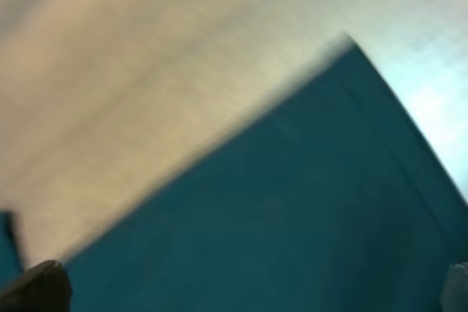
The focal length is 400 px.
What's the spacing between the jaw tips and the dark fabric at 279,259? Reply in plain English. Distance from the fingertips to the dark fabric at 279,259: 19.5 cm.
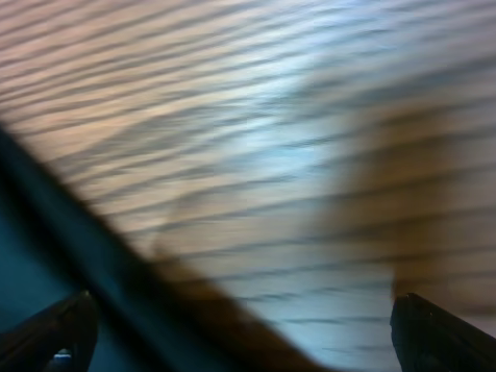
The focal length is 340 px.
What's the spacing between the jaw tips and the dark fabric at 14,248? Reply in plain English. Distance from the fingertips to the dark fabric at 14,248: 10.4 cm.
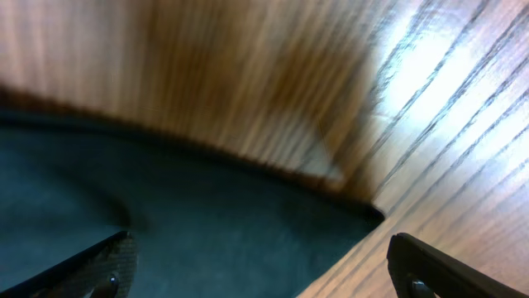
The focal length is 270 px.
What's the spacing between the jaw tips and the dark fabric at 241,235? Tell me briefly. Distance from the fingertips to the dark fabric: 2.1 cm.
